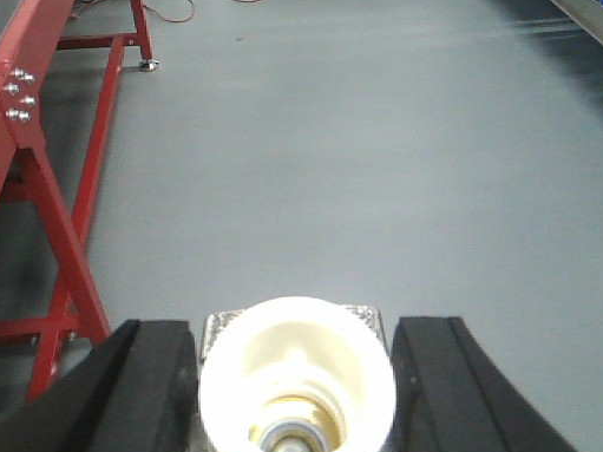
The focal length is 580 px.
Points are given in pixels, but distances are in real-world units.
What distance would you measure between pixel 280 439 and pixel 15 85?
834 mm

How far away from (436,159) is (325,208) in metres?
0.446

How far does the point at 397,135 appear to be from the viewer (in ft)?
6.604

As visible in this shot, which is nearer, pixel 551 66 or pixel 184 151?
pixel 184 151

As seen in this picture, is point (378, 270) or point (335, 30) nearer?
point (378, 270)

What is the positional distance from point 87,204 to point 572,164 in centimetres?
151.6

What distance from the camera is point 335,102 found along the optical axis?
7.039 feet

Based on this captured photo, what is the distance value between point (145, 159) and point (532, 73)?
1.552m

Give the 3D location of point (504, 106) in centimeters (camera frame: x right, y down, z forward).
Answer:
(75.0, -44.3, 216.4)

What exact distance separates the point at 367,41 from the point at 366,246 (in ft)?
3.943

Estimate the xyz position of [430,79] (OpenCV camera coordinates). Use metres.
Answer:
(0.504, -0.576, 2.276)

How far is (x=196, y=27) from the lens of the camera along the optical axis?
2528mm

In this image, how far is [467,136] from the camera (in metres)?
2.022

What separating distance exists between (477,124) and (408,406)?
6.876 feet

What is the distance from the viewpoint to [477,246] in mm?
1657

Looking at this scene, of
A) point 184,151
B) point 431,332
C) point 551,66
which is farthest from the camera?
point 551,66

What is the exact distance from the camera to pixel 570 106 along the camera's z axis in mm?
2173

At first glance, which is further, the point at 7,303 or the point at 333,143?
the point at 333,143

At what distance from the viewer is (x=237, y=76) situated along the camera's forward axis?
2255 millimetres

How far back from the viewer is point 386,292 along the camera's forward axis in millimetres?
1529

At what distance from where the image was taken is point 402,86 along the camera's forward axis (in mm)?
2234

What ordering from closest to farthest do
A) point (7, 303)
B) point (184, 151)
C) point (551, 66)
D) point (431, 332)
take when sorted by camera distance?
point (431, 332)
point (7, 303)
point (184, 151)
point (551, 66)

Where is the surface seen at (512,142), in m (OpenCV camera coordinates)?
(0.721, -0.288, 2.008)
